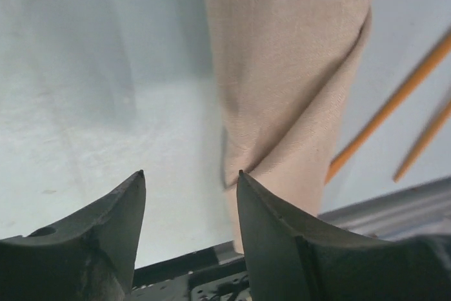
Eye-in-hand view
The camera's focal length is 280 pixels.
> from the fingertips, is the cloth at x=289, y=35 under 200 millimeters away
[A] Yes
[B] No
A
> How far must the arm move sideways so the gripper is aligned with the thin orange-tan utensil at x=450, y=41?
[A] right: 180 millimeters
[B] left: 180 millimeters
A
> For this image, determine the depth of the thin orange-tan utensil at x=450, y=41.
[A] 192 millimeters
[B] 93 millimeters
[C] 133 millimeters
A
